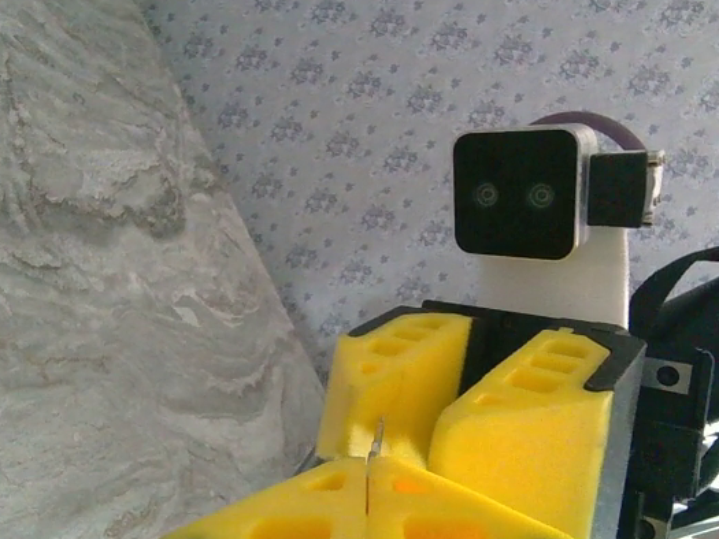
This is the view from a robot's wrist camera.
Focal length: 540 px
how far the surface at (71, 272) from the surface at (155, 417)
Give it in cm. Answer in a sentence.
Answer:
The segment joining the surface at (71, 272) and the surface at (155, 417) has a length of 13.0 cm.
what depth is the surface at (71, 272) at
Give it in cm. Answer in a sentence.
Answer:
Seen from the camera, the surface at (71, 272) lies at a depth of 41.0 cm.
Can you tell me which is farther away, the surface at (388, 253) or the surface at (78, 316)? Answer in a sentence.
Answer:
Between the surface at (78, 316) and the surface at (388, 253), the one that lies farther from the camera is the surface at (388, 253).
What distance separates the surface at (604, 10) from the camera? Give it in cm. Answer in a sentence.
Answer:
From where the picture was taken, the surface at (604, 10) is about 68.5 cm away.
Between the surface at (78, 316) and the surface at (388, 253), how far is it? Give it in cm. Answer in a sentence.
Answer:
distance from the surface at (388, 253) to the surface at (78, 316) is roughly 45.9 cm
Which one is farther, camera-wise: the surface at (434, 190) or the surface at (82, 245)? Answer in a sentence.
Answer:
Looking at the surface at (434, 190) and the surface at (82, 245), the one further back is the surface at (434, 190).
